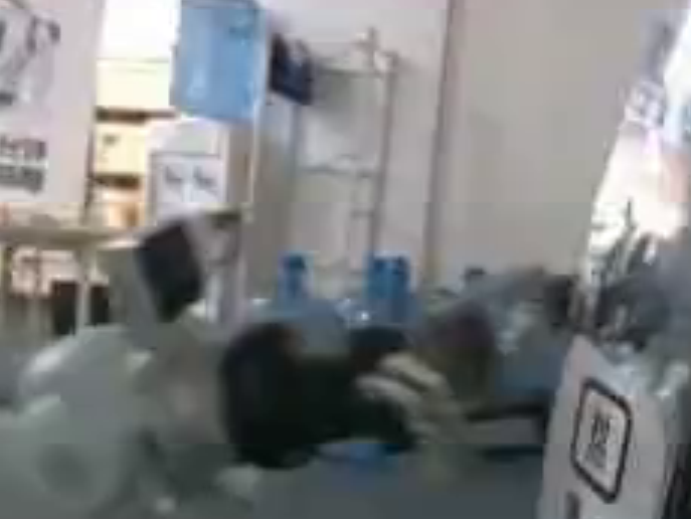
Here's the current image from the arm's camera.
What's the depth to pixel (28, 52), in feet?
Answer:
11.4
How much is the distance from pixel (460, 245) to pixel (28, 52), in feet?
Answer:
5.3
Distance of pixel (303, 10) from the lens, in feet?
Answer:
11.6
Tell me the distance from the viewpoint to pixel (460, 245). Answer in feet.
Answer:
11.4
